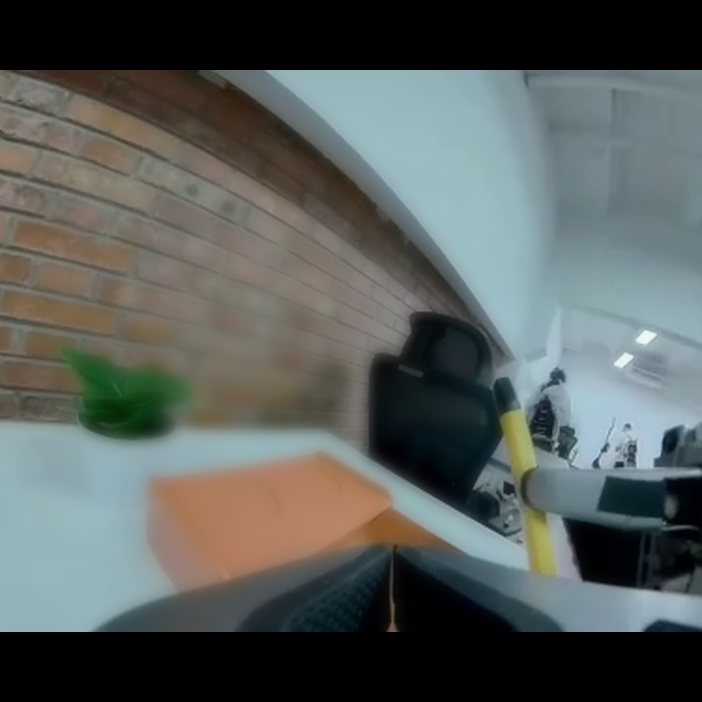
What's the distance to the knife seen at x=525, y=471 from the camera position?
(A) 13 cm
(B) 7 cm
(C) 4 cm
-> A
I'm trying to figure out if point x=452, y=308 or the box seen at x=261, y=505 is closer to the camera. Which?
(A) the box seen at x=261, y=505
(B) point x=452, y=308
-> A
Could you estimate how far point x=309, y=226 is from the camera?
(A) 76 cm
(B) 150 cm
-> A
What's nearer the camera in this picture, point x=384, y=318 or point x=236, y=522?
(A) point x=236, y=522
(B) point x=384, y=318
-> A
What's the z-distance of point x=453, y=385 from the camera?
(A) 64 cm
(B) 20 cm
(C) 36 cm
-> A
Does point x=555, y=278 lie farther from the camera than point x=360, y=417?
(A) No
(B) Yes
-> B
